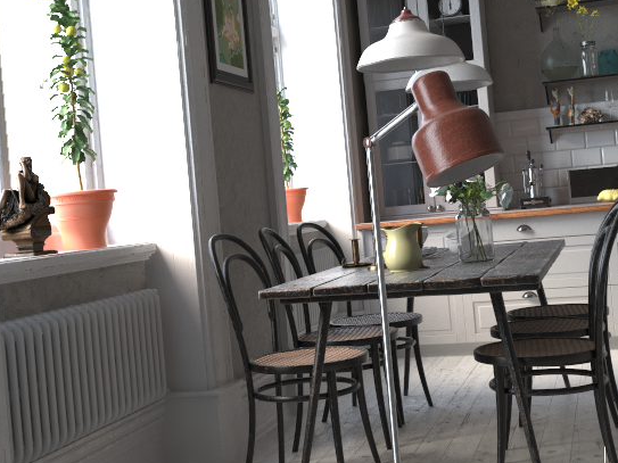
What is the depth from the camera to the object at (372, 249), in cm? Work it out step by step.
Edges: (381, 228), (382, 264)
Physical size parallel to the image plane ~ 13.7 cm
Apparent size = sqrt((382 - 381)**2 + (264 - 228)**2) = 36 px
Focal length ~ 1010 px
Depth = focal length * physical size / apparent size = 1010 * 13.7 / 36 = 384.4 cm
